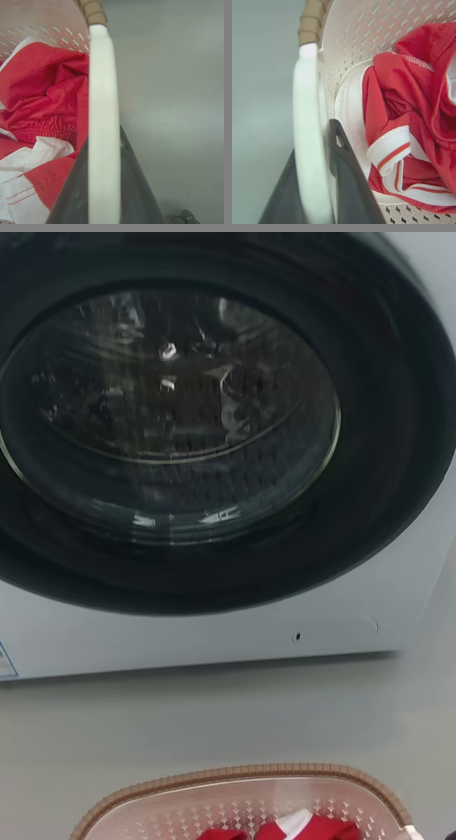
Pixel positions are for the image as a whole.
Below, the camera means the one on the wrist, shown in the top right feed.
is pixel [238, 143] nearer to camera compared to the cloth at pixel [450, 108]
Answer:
nope
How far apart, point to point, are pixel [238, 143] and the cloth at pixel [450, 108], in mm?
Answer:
Just about 301 millimeters.
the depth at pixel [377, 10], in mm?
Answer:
Around 157 millimeters.
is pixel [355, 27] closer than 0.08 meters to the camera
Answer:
nope
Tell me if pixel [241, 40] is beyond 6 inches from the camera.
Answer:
yep
